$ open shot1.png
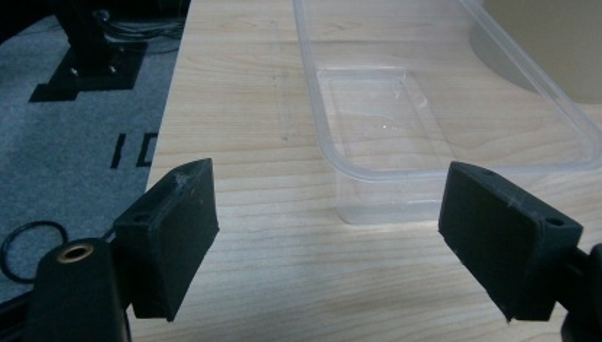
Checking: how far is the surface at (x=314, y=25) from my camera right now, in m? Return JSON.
{"estimate_m": 0.294}
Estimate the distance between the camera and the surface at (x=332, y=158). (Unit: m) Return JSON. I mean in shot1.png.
{"estimate_m": 0.130}
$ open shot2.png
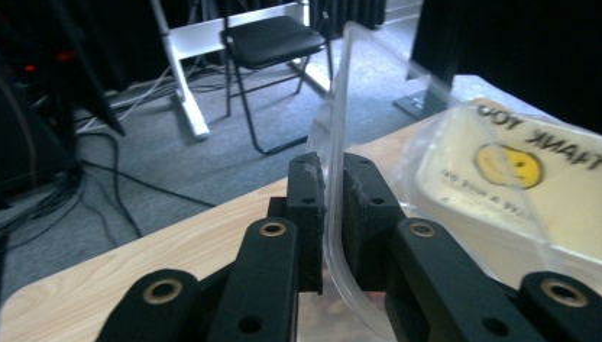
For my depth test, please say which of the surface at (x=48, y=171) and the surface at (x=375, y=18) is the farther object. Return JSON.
{"estimate": "surface at (x=375, y=18)"}
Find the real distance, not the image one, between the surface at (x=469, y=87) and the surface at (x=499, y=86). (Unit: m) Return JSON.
{"estimate_m": 0.287}
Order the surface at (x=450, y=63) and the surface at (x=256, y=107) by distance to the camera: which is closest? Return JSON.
{"estimate": "surface at (x=450, y=63)"}
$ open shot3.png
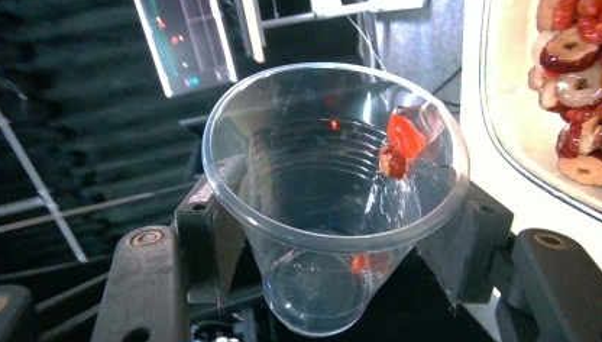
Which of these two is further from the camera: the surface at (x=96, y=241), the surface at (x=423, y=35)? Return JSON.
{"estimate": "surface at (x=96, y=241)"}
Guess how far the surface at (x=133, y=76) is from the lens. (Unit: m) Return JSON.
{"estimate_m": 1.795}
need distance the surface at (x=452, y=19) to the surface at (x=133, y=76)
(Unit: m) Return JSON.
{"estimate_m": 1.660}
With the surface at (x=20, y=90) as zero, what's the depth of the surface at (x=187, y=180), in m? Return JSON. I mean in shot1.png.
{"estimate_m": -1.017}
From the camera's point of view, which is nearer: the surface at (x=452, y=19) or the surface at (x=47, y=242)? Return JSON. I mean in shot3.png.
{"estimate": "surface at (x=452, y=19)"}
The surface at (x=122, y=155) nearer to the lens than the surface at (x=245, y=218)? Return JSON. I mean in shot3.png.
{"estimate": false}
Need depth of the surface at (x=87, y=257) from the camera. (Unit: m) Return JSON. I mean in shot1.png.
{"estimate_m": 0.060}
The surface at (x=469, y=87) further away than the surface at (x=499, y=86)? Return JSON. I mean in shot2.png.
{"estimate": true}
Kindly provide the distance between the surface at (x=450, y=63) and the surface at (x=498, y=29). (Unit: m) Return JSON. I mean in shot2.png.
{"estimate_m": 0.213}
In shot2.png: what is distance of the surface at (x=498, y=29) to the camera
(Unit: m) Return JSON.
{"estimate_m": 1.306}
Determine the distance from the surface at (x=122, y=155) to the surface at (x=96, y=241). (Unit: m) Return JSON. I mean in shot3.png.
{"estimate_m": 0.686}
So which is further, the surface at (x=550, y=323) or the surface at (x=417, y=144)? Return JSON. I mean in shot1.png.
{"estimate": "surface at (x=417, y=144)"}
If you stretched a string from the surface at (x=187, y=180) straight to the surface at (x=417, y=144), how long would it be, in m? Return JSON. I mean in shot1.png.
{"estimate_m": 0.165}
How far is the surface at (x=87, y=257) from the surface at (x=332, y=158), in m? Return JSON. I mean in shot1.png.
{"estimate_m": 0.091}
